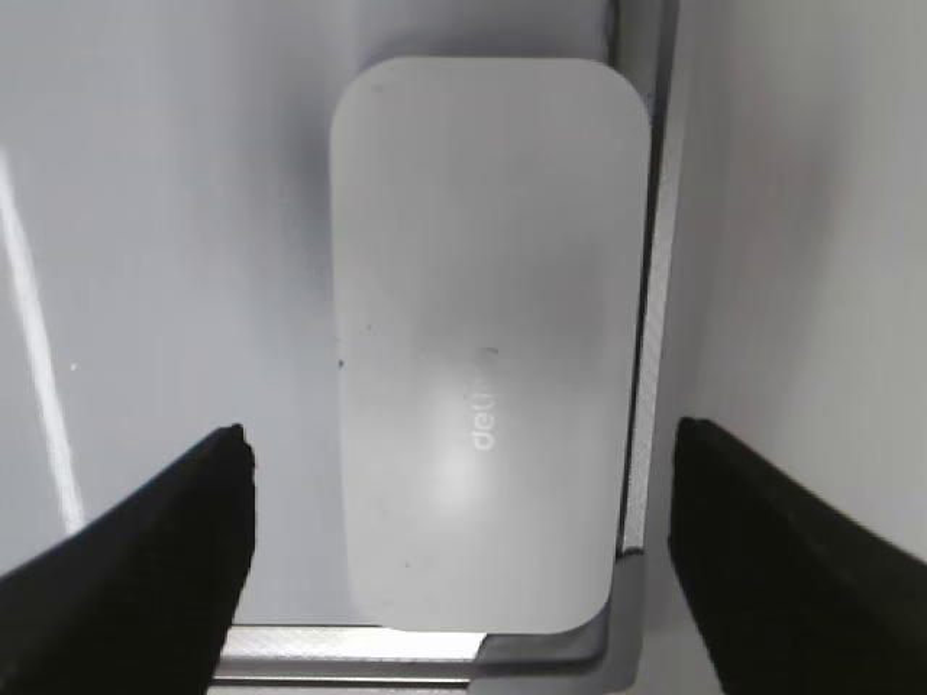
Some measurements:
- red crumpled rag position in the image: can't see any red crumpled rag
